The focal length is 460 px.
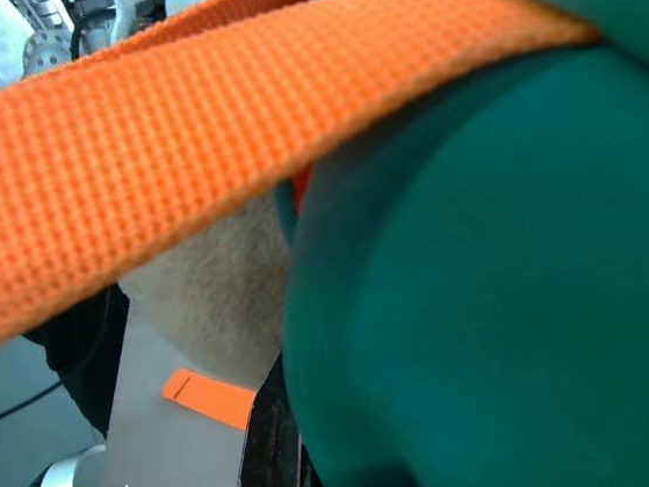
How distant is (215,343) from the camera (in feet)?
0.299

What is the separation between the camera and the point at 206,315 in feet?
0.289

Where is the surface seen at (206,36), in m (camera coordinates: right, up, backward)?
(-0.012, 0.020, -0.045)

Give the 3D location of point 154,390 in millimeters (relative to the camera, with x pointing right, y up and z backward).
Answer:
(-134, -116, -358)

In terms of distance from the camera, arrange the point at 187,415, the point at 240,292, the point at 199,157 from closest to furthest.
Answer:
the point at 199,157 → the point at 240,292 → the point at 187,415

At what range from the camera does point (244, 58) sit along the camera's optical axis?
0.142 feet

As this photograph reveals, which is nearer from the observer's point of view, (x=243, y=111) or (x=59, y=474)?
(x=243, y=111)

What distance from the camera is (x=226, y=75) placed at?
0.043 meters

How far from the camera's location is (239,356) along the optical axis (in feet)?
0.305

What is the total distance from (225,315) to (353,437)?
3.9 centimetres

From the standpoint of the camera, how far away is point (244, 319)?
88mm

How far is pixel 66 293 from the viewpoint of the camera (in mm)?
39

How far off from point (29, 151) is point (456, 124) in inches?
1.53

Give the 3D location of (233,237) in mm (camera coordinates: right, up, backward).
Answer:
(-16, 1, -81)

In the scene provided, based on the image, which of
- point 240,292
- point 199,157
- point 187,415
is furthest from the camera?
point 187,415

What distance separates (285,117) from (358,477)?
0.153ft

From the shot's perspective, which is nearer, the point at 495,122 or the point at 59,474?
the point at 495,122

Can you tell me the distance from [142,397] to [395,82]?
1.229ft

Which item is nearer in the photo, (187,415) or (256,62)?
(256,62)

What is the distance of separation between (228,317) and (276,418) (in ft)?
0.093

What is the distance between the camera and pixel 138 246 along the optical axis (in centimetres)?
3.9

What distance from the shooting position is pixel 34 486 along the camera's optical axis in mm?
399

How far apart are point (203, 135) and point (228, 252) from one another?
0.043 metres
